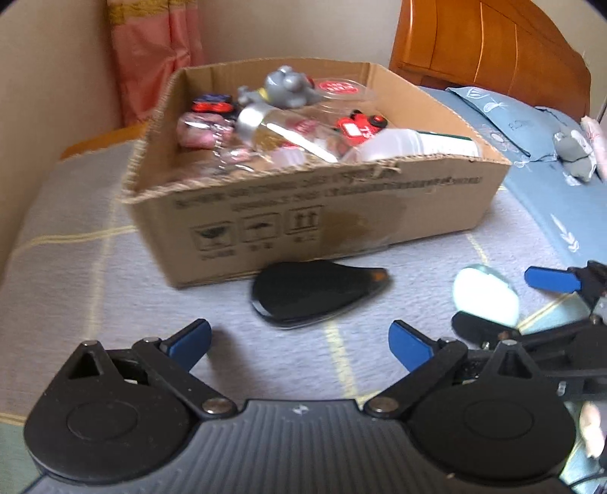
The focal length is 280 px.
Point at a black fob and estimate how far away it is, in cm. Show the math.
Pixel: (311, 293)
Endpoints: (318, 260), (321, 321)
Span in the image = sqrt((321 - 318)^2 + (321 - 260)^2) = 61 px
Real span ≈ 3.8 cm
Depth = focal length * real span / span in the image = 280 * 3.8 / 61 = 17.4 cm
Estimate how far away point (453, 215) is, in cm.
19.0
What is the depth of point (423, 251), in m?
0.205
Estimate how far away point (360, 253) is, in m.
0.193
